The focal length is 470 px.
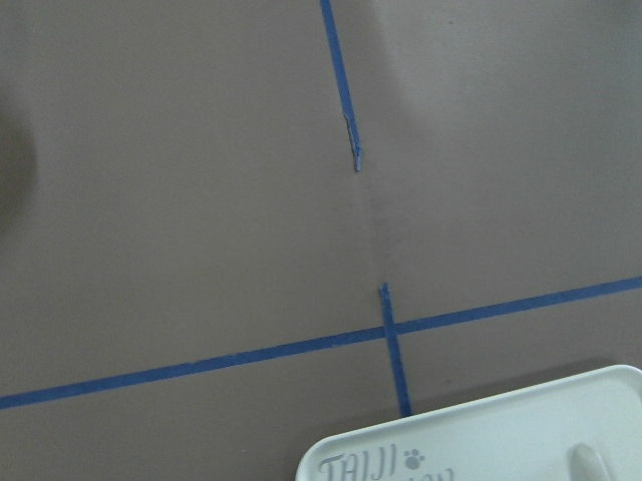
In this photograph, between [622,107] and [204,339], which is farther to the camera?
[622,107]

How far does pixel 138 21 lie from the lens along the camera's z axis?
1.456 ft

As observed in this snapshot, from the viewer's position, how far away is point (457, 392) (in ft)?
1.284

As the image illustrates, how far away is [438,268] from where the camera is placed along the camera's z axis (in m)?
0.412

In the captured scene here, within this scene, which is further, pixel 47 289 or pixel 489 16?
pixel 489 16

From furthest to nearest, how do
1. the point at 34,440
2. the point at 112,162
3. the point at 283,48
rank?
the point at 283,48, the point at 112,162, the point at 34,440

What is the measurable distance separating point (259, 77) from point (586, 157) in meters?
0.318

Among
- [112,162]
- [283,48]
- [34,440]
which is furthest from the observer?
[283,48]

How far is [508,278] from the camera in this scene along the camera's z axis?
1.357 ft

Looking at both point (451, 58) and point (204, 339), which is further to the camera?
point (451, 58)

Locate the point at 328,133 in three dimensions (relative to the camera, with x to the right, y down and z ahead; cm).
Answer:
(0.7, -10.1, 43.2)

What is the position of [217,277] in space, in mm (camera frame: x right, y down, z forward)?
(-89, 29, 400)

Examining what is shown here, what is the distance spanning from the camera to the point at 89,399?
375 mm

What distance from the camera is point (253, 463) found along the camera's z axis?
0.372m

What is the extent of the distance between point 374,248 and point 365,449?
166 millimetres

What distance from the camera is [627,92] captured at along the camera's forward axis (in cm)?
45.7

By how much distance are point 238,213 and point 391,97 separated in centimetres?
18.2

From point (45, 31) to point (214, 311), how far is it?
1.019ft

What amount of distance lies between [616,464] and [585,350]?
0.095 meters

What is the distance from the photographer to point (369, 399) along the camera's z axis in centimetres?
38.6

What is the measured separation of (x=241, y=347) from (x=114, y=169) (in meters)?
0.193

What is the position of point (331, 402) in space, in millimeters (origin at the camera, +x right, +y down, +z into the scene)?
(8, 131, 384)

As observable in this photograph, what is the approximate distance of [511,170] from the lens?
434 mm
